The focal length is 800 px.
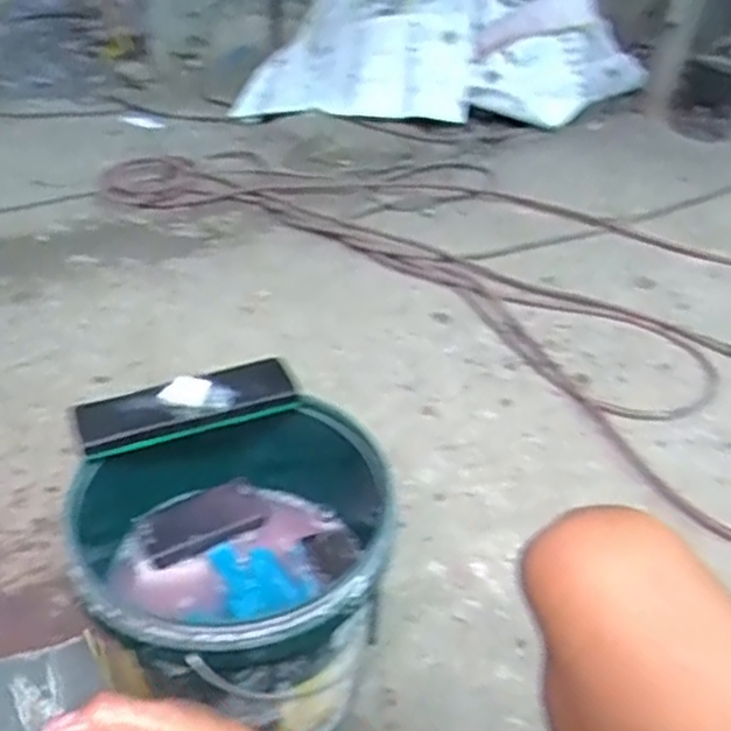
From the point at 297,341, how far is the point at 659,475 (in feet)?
2.269

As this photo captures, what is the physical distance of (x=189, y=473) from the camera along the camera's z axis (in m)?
0.891

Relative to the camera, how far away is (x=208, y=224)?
1903mm

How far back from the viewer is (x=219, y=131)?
2.252 m

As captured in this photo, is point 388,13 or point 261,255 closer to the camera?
point 261,255

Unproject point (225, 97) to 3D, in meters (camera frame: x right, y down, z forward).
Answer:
(-0.445, -0.853, 2.552)

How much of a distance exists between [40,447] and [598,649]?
3.163ft

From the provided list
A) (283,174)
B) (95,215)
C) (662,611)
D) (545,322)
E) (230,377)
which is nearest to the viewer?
(662,611)

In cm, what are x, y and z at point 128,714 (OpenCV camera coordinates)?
(-13.0, 19.1, 44.0)

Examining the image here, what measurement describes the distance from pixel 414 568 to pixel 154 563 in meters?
0.386

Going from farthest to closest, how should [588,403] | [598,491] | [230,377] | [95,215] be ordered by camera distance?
1. [95,215]
2. [588,403]
3. [598,491]
4. [230,377]

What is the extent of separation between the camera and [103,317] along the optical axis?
5.187 ft

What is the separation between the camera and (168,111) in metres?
2.545

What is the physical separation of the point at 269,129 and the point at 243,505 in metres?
1.562

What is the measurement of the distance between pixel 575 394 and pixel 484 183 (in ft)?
3.288

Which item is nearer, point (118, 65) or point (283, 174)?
point (283, 174)

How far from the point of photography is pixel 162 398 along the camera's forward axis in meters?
0.828

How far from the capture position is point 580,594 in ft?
1.595

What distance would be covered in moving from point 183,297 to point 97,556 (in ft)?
2.588

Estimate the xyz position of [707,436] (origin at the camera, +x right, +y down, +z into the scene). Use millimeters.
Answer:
(582, 121, 1368)

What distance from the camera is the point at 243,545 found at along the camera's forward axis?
0.901 metres

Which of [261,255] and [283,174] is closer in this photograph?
[261,255]

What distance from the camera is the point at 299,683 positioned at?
0.776 meters
